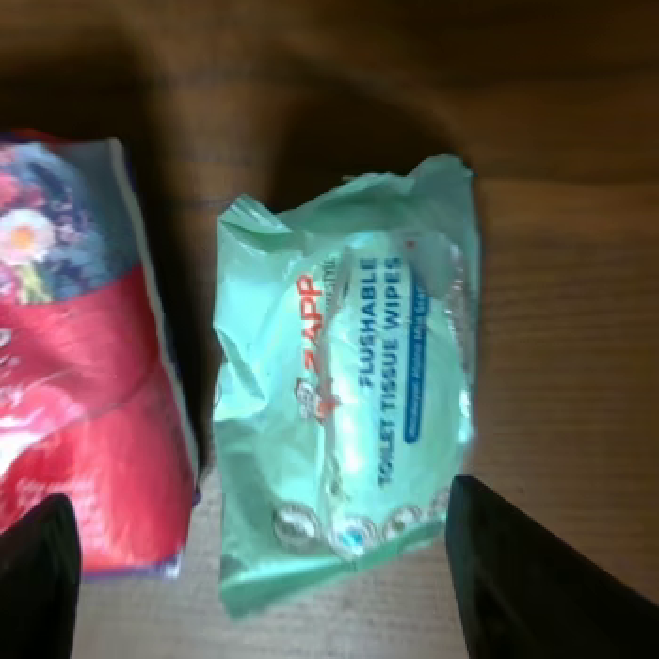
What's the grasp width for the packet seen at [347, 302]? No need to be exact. about 69 millimetres
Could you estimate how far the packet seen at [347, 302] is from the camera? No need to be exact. about 145 millimetres
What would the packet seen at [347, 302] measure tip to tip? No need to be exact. about 107 millimetres
